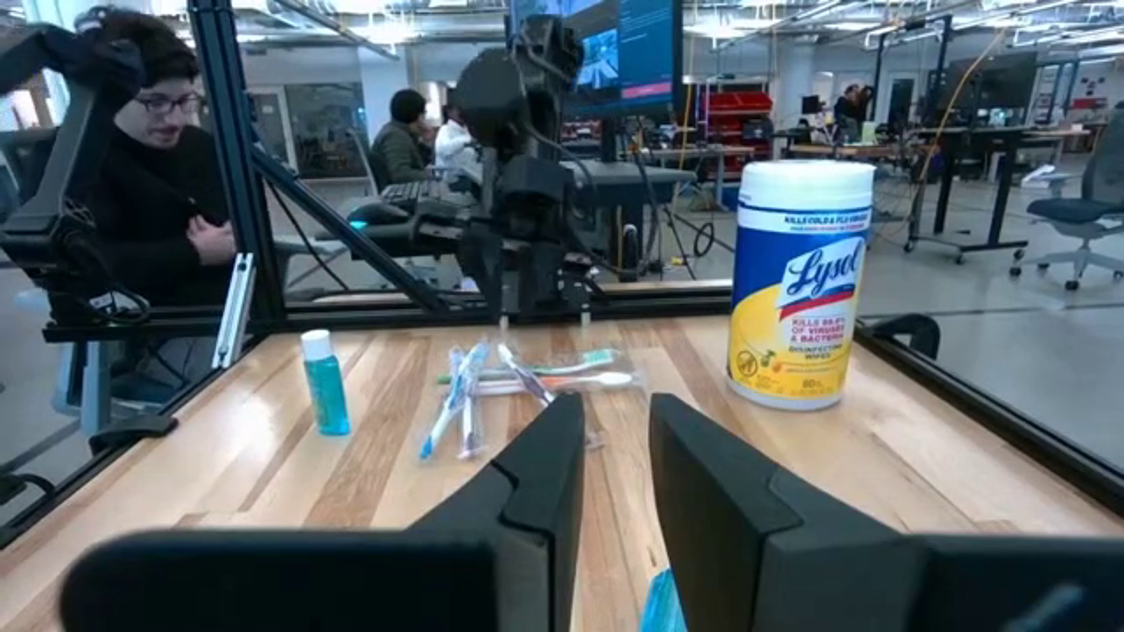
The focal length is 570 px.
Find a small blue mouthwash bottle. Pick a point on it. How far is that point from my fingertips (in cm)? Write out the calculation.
Where the fingertips would meet: pixel (618, 417), depth: about 10.9 cm
Small blue mouthwash bottle: pixel (322, 366), depth: about 47.4 cm
Ahead = object depth - fingertip depth = 47.4 - 10.9 = 36.5 cm
Right of the fingertips: about -21.1 cm
Down from the fingertips: about 2.0 cm
Total distance = sqrt(ahead^2 + right^2 + down^2) = sqrt(36.5^2 + (-21.1)^2 + 2.0^2) = 42.2 cm
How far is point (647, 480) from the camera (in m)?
0.421
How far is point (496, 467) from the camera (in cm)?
7.4
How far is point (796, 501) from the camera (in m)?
0.064
